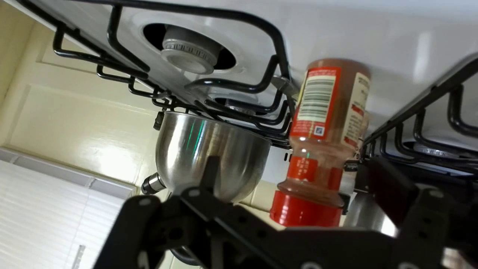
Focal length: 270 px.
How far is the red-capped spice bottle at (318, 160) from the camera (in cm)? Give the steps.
Physical span ~ 10.6 cm
Edges: (304, 219), (343, 59)
Span in the image = sqrt((343 - 304)**2 + (219 - 59)**2) = 165 px
Depth = focal length * physical span / span in the image = 270 * 10.6 / 165 = 17.3 cm
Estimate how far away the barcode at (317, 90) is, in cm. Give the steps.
Physical span ~ 3.1 cm
Edges: (311, 120), (321, 75)
Span in the image = sqrt((321 - 311)**2 + (120 - 75)**2) = 46 px
Depth = focal length * physical span / span in the image = 270 * 3.1 / 46 = 18.2 cm
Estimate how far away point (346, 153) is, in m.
0.180
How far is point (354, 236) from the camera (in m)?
0.092
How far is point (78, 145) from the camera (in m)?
1.074
